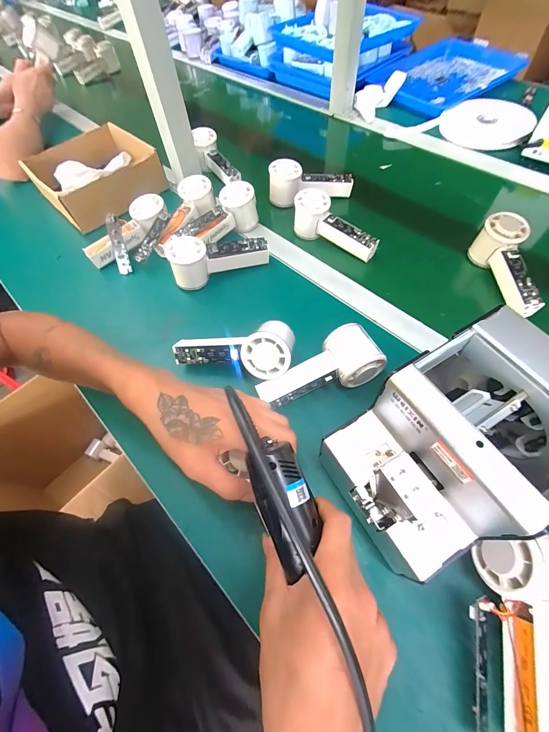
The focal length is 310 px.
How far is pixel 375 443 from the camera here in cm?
27.0

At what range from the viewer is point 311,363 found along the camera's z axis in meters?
0.37

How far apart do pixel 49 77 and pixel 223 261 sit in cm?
86.6

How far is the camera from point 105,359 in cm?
29.1

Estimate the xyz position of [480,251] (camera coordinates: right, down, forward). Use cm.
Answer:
(31.1, -17.3, 46.9)

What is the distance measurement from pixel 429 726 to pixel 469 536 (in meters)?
0.15

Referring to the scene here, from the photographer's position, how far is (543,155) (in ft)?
1.92

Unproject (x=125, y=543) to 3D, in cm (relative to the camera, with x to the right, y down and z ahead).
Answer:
(-19.7, 23.4, 40.9)

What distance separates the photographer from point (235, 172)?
23.58 inches

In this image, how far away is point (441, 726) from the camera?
0.24m

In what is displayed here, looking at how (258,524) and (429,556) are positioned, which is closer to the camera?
(429,556)

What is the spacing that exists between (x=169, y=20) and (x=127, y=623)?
1.77 meters

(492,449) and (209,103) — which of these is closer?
(492,449)

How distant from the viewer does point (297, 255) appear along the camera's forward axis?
0.51m

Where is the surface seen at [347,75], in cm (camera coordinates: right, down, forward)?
(16.5, -65.7, 70.3)

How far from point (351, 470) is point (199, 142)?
2.267 feet

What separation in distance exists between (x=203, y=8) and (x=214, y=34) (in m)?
0.40

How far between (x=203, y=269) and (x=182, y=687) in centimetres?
52.3

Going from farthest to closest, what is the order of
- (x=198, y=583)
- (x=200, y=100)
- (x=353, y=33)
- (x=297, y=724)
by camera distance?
(x=200, y=100) > (x=353, y=33) > (x=198, y=583) > (x=297, y=724)

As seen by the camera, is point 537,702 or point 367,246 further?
point 367,246

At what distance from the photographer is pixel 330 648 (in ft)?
0.57

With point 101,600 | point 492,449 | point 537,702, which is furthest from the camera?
point 101,600

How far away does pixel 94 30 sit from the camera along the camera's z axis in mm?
1393
